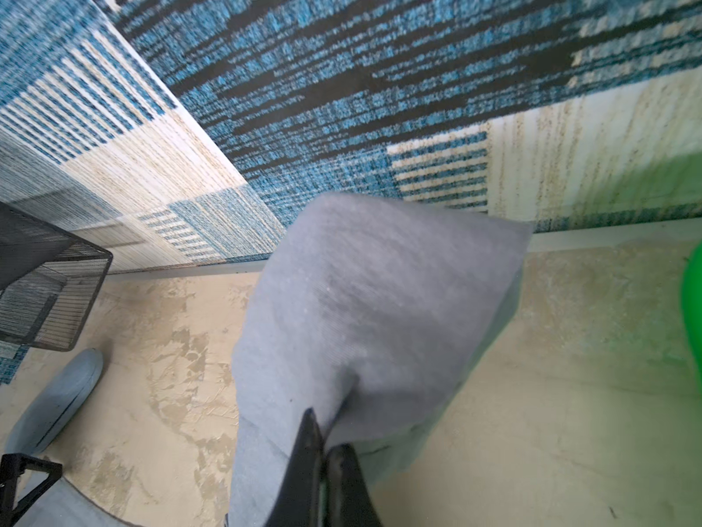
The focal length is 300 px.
camera depth of the point at x=647, y=269: 9 inches
depth reading for the point at x=673, y=158: 9 inches
nearer item, the point at x=652, y=33 vs the point at x=145, y=103: The point at x=652, y=33
